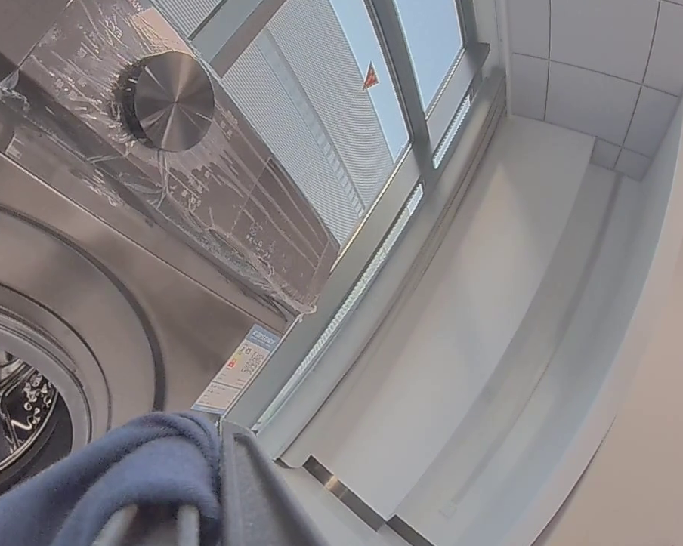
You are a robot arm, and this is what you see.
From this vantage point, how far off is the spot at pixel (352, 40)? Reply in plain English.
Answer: The spot at pixel (352, 40) lies at roughly 1.50 meters from the camera.
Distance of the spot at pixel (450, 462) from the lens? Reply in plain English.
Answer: The distance between the lens and the spot at pixel (450, 462) is 2.49 meters.
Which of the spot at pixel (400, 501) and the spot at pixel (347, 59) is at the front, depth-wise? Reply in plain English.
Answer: Of the two, the spot at pixel (400, 501) and the spot at pixel (347, 59), the one nearest the camera is the spot at pixel (347, 59).
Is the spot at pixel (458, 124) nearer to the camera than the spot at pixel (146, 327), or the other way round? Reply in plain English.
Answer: Comparing the spot at pixel (146, 327) with the spot at pixel (458, 124), the nearer to the camera is the spot at pixel (146, 327).
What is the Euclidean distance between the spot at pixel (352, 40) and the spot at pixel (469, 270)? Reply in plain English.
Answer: The distance from the spot at pixel (352, 40) to the spot at pixel (469, 270) is 1.67 meters.
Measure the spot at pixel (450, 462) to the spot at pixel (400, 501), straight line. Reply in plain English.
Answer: Between the spot at pixel (450, 462) and the spot at pixel (400, 501), the distance is 0.40 meters.
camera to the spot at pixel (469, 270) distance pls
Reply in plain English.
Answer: Measured from the camera, the spot at pixel (469, 270) is 2.66 meters away.
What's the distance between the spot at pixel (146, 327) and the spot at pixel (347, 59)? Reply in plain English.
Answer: The spot at pixel (146, 327) and the spot at pixel (347, 59) are 1.57 meters apart.
